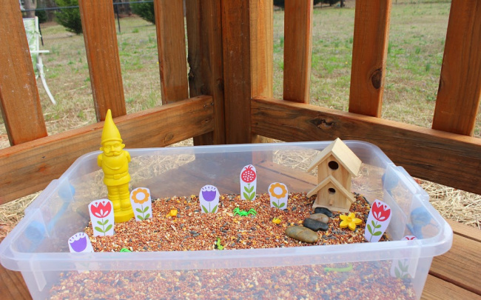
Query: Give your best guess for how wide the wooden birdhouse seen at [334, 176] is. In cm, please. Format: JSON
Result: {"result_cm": 8}
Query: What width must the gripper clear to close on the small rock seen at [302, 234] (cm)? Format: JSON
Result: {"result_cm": 2}
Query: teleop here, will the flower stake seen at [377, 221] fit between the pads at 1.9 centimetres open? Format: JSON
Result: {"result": false}
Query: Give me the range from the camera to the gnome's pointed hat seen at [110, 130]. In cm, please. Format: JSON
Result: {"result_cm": 91}
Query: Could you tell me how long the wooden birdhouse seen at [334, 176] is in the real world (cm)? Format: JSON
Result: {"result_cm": 12}
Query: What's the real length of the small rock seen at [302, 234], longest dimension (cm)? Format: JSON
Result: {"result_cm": 5}
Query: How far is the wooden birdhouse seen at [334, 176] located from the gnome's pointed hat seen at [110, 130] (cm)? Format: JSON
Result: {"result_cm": 38}
